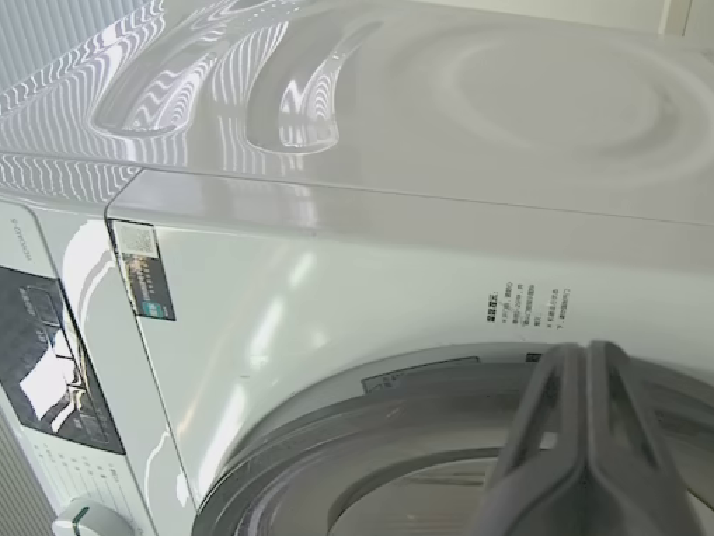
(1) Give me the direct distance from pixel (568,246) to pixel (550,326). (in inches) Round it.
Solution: 2 in or so.
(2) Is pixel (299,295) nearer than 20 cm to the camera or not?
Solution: Nope
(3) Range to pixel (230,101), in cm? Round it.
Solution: Depth: 58 cm.
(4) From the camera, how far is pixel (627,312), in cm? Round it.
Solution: The depth is 40 cm.
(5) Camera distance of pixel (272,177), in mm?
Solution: Looks like 481 mm.
